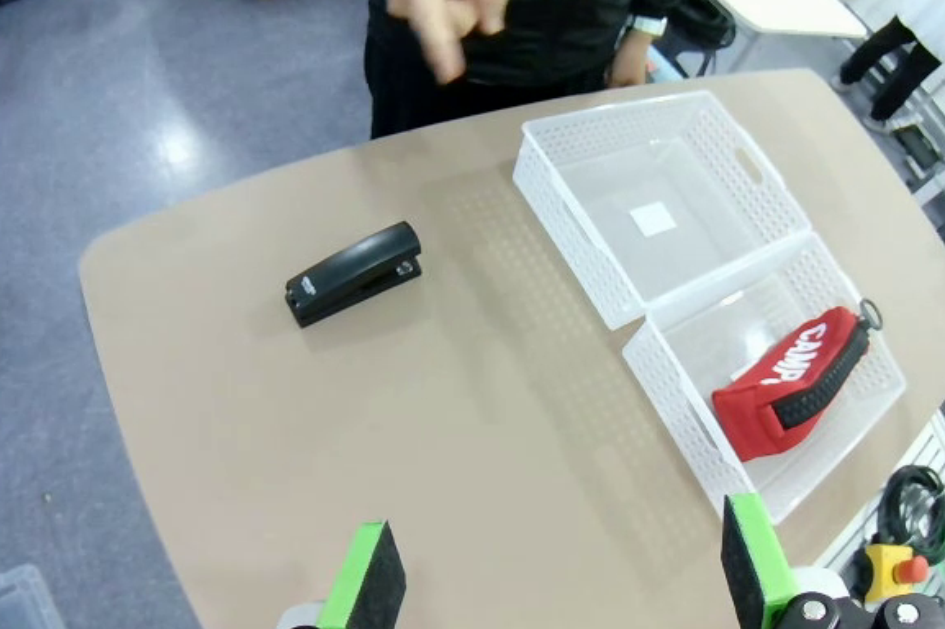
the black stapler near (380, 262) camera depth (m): 0.468
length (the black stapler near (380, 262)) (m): 0.116
